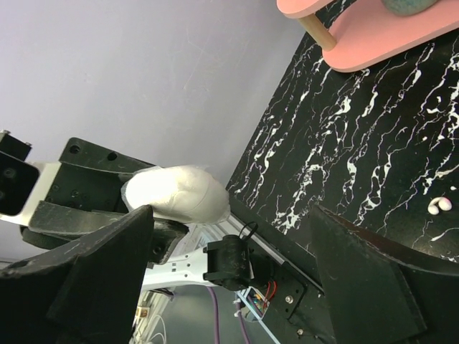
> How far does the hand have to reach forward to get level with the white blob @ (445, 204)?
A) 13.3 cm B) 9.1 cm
A
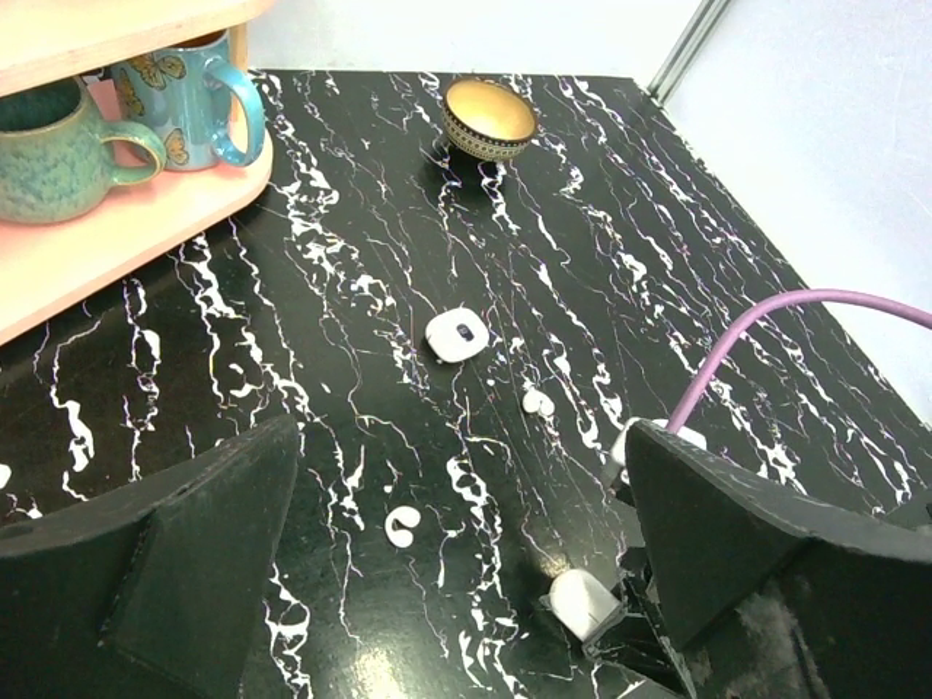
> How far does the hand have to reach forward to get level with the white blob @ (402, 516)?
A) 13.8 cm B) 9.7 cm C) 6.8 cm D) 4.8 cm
B
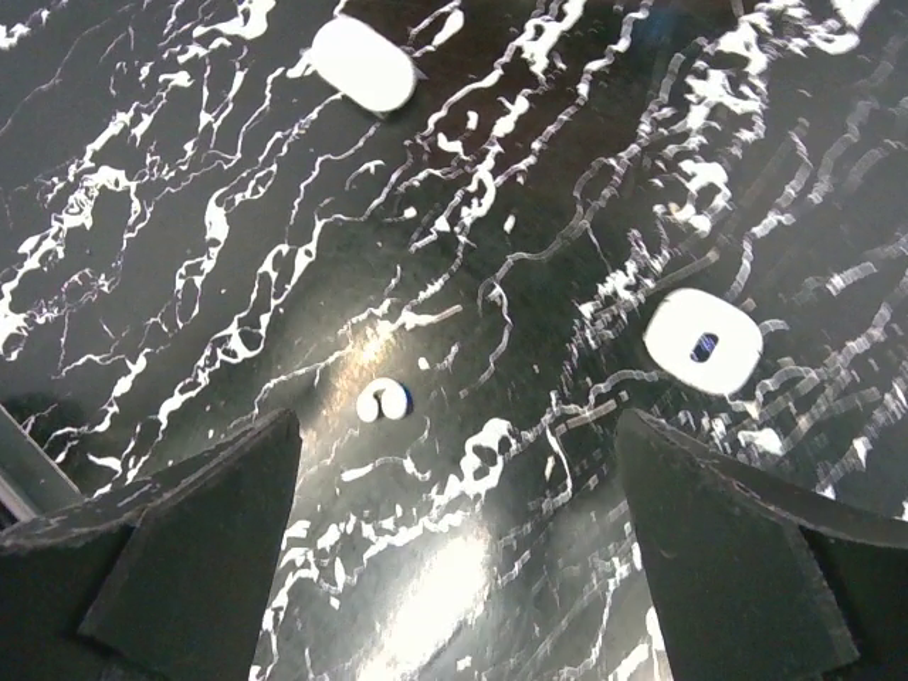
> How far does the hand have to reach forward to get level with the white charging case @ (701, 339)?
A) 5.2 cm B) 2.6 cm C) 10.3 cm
C
